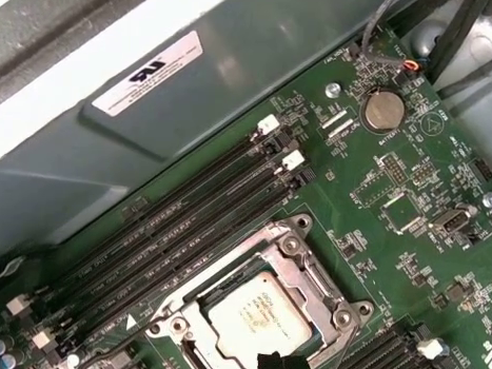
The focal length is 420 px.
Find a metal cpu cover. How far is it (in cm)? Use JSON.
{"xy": [264, 298], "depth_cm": 20.9}
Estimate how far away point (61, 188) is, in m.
0.143
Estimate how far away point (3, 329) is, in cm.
21.4
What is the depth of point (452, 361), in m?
0.220
